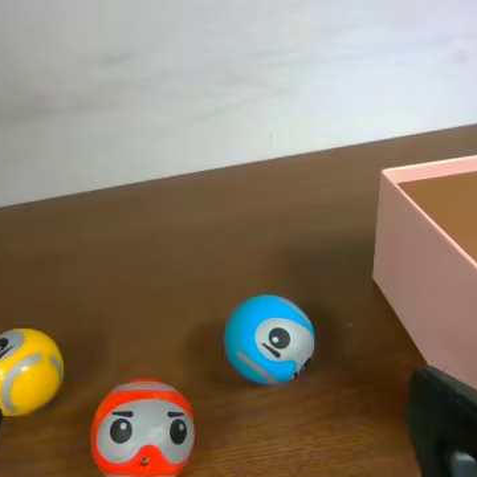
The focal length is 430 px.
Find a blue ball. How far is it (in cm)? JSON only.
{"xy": [270, 337], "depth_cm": 26.3}
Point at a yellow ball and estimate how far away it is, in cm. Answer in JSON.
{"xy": [20, 359], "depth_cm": 27.6}
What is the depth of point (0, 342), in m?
0.285
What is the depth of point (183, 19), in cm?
51.6
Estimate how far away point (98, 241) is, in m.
0.494
